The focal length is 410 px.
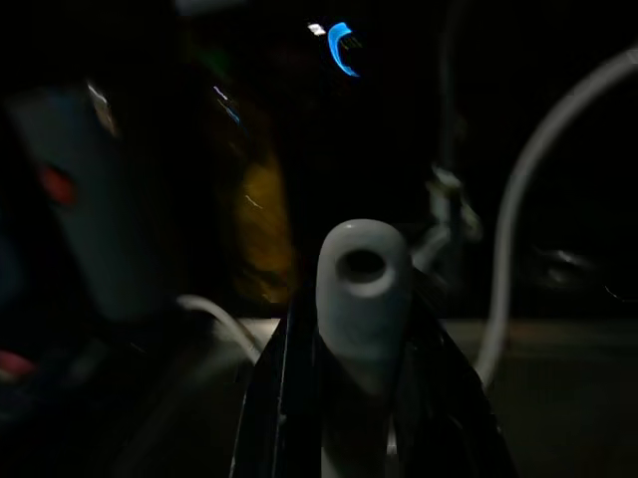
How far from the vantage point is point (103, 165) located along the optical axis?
38.8cm

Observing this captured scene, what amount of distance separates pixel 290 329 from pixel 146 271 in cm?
39.0

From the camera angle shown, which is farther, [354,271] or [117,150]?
[117,150]

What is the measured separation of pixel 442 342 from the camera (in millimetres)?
76

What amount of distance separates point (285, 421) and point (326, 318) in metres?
0.02

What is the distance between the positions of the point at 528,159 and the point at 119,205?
1.205 ft

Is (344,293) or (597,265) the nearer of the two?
(344,293)

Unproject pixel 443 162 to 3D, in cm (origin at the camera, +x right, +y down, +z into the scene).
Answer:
(11.1, -6.3, 36.8)

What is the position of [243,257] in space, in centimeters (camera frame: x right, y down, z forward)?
(-8.6, 2.9, 45.3)

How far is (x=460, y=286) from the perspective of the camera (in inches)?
14.65

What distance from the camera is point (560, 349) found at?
0.35m

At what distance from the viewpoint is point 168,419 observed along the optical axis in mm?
355

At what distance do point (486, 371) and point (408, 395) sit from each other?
317 mm

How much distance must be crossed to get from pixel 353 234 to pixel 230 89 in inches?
15.17

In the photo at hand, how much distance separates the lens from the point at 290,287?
44.3 cm

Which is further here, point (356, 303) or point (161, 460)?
point (161, 460)

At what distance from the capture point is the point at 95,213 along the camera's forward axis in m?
0.40

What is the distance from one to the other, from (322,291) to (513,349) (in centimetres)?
33.9

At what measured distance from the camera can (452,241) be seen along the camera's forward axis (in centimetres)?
34.3

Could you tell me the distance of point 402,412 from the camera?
74 millimetres

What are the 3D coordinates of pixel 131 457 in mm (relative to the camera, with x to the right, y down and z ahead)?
(-148, 177, 314)
